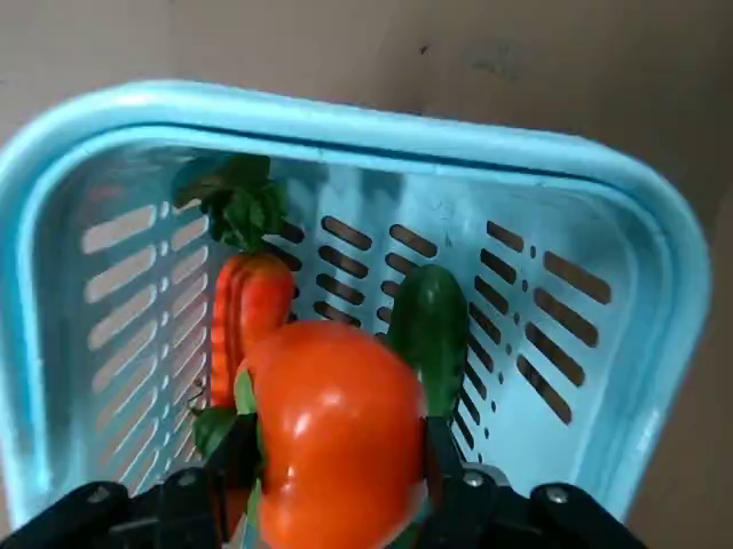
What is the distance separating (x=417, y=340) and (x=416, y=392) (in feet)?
0.344

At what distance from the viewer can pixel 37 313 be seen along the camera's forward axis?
117mm

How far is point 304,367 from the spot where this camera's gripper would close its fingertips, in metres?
0.032

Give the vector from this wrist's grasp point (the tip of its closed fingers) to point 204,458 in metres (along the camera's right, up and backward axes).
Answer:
(-0.082, -0.046, -0.089)

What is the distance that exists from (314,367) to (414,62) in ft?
0.597

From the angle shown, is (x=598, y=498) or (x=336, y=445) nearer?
(x=336, y=445)

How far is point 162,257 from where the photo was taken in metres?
0.186

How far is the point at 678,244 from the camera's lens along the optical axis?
0.399 feet

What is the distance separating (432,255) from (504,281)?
59 mm

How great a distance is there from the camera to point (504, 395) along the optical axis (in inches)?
8.59

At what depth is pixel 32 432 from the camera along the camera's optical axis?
0.416ft

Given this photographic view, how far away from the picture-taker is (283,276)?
0.245 m

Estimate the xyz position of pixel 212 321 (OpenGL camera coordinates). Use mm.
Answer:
(-85, -25, -241)

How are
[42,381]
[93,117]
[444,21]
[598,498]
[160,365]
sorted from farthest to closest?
[444,21] > [160,365] > [598,498] > [42,381] > [93,117]

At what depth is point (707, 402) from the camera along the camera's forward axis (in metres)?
0.331

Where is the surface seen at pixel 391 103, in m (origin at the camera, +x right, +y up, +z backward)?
(0.013, 0.097, -0.247)

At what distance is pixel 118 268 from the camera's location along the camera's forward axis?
163 millimetres

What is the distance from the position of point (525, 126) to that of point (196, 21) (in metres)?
0.188

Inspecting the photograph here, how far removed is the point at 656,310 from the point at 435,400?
148mm

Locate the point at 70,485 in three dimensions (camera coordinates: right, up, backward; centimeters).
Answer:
(-9.7, -6.8, -14.3)

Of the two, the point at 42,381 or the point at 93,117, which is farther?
the point at 42,381

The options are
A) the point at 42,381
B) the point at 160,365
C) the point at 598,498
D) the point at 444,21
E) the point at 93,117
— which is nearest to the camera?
the point at 93,117

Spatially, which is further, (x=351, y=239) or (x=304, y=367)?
(x=351, y=239)

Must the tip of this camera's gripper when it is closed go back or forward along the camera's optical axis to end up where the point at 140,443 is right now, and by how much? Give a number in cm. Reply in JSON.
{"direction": "forward", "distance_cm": 3.3}

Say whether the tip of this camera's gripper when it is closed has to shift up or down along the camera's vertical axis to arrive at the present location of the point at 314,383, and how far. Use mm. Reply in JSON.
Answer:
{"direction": "up", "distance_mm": 22}

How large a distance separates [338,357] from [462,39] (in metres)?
0.191

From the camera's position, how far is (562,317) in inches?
6.97
